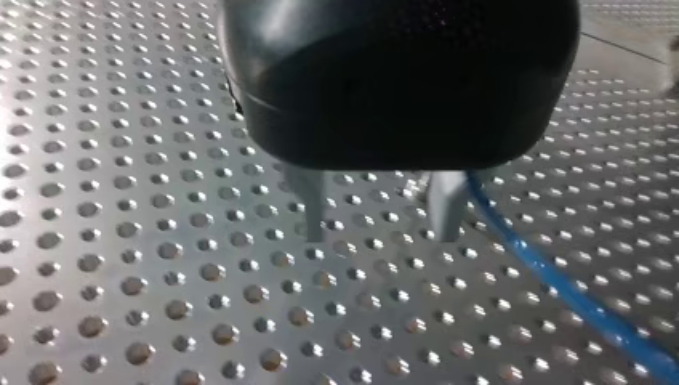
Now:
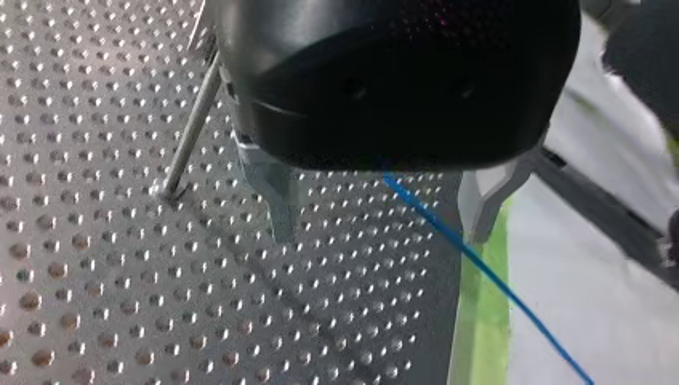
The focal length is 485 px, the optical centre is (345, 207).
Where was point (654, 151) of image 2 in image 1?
out of view
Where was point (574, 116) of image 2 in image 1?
out of view
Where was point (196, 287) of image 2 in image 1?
[488, 305]
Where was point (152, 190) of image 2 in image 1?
[409, 191]
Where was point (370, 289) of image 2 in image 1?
out of view
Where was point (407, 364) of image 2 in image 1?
out of view
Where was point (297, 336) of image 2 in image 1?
[645, 374]
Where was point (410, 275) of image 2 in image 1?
out of view
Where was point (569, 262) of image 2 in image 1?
out of view
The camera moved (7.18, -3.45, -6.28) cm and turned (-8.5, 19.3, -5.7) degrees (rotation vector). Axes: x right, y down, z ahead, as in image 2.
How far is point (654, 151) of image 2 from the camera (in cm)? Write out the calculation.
Same point in image 1: out of view, so can't triangulate
Depth ≈ 81.9 cm
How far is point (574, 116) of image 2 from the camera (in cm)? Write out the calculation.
Same point in image 1: out of view, so can't triangulate
Depth ≈ 72.0 cm
